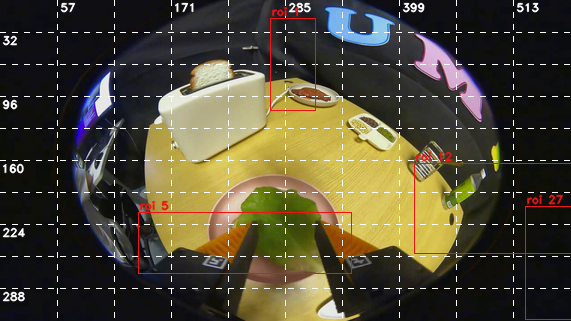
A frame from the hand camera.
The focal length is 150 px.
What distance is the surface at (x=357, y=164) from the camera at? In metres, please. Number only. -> 0.31
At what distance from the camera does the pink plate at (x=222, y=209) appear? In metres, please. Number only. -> 0.20
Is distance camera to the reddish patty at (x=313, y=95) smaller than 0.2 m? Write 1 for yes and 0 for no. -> 0
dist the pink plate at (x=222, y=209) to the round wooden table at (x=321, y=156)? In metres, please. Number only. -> 0.24
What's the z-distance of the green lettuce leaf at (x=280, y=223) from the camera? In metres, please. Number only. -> 0.15
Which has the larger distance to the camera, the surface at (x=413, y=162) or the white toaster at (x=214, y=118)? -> surface at (x=413, y=162)
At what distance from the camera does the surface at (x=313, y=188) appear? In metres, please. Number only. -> 0.23
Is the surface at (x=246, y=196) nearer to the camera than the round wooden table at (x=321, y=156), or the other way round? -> surface at (x=246, y=196)
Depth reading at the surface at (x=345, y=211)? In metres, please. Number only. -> 0.24
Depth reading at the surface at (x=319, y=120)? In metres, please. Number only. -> 0.41
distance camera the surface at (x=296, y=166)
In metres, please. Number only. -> 0.30
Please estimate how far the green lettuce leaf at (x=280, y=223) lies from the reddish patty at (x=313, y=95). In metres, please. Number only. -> 0.52
